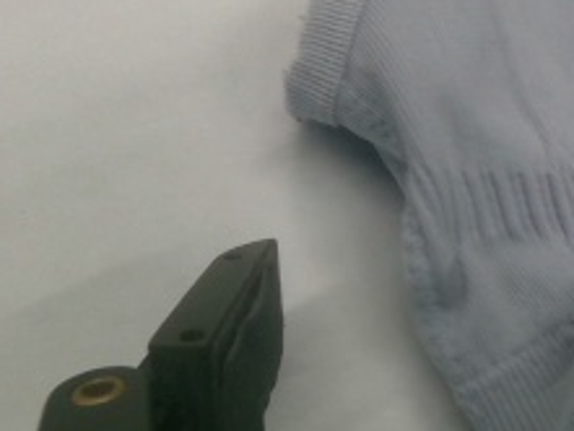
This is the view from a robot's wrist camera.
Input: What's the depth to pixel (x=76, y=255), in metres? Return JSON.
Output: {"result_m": 0.13}
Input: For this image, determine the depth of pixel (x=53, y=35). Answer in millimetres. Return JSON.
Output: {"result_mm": 158}
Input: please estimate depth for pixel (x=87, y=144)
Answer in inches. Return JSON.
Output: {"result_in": 6}
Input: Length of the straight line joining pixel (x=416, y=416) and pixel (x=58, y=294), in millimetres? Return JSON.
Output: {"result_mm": 79}
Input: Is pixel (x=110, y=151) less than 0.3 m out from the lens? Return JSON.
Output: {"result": true}
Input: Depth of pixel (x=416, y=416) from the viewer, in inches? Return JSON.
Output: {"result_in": 5}
